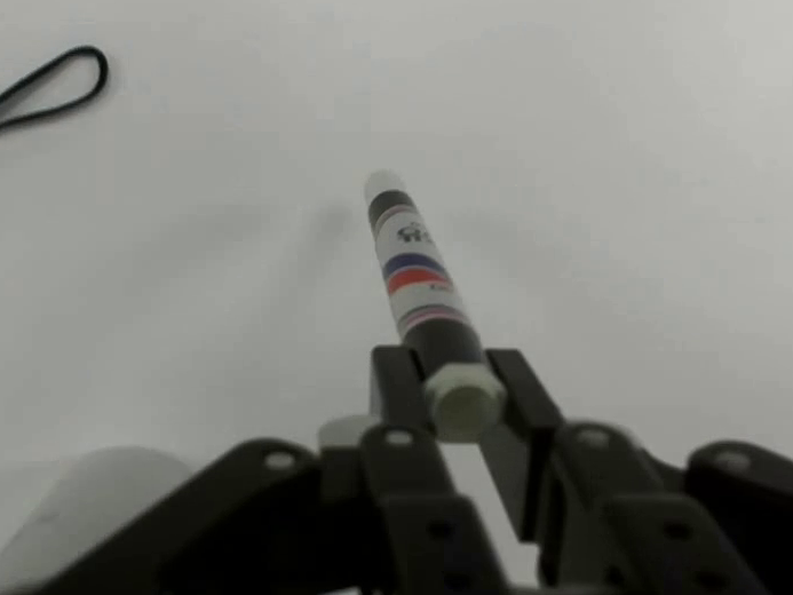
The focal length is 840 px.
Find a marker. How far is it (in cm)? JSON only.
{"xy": [462, 387], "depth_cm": 15.2}
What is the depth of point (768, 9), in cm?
34.0
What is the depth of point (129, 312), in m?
0.34
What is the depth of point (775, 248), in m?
0.36
